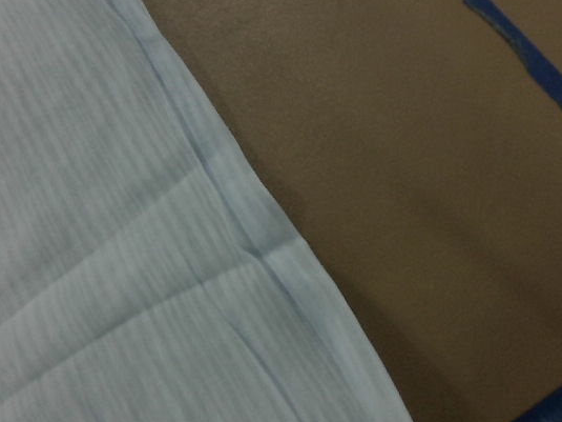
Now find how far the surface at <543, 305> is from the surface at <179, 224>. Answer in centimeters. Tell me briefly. A string stretched from the surface at <179, 224> to the surface at <543, 305> would measure 14.2 centimetres.
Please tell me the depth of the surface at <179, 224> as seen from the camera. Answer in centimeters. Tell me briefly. The camera is separated from the surface at <179, 224> by 19.9 centimetres.
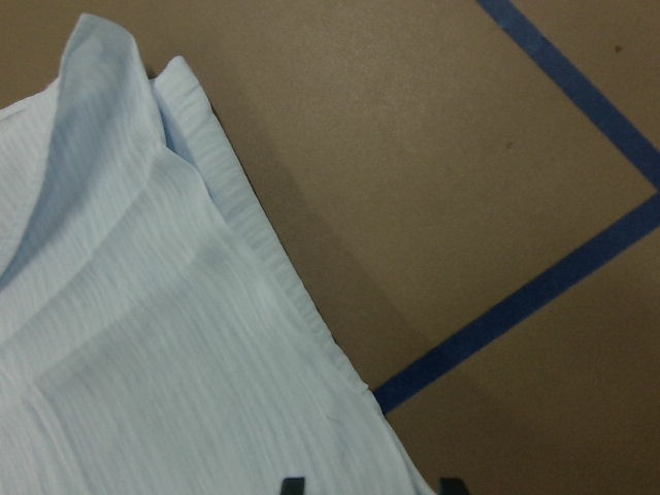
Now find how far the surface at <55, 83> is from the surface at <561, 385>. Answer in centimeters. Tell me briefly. A string stretched from the surface at <561, 385> to the surface at <55, 83> would measure 26.7 centimetres.
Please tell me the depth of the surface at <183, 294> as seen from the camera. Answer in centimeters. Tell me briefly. The camera is separated from the surface at <183, 294> by 21.0 centimetres.
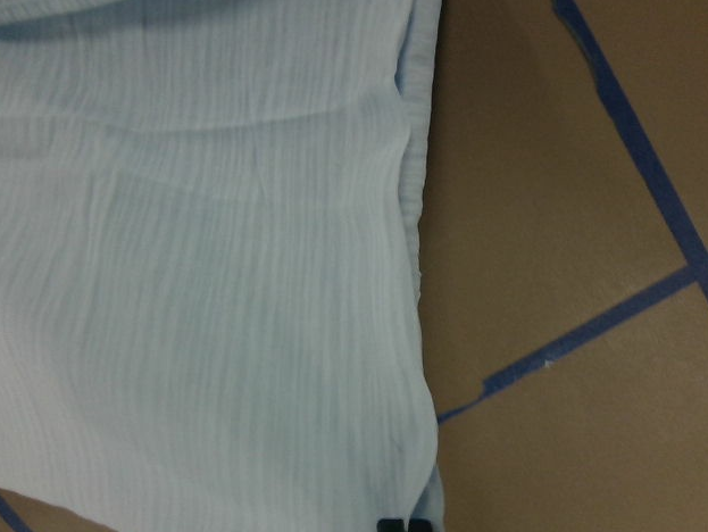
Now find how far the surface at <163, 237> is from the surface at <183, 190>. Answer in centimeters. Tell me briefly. A string stretched from the surface at <183, 190> to the surface at <163, 237> would measure 2.3 centimetres.
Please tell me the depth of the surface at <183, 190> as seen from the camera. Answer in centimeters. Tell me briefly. The camera is separated from the surface at <183, 190> by 24.3 centimetres.
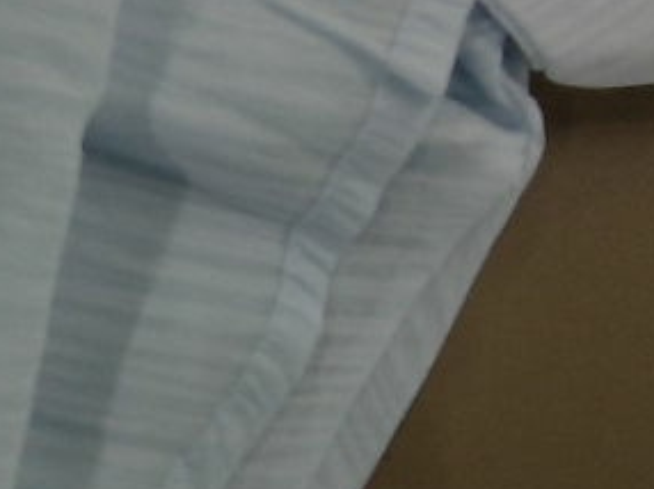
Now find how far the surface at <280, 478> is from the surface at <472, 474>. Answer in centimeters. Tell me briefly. A string stretched from the surface at <472, 474> to the surface at <280, 478> would measure 3.7 centimetres.
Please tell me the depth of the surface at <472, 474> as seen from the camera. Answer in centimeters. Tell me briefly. The camera is separated from the surface at <472, 474> by 18.8 centimetres.
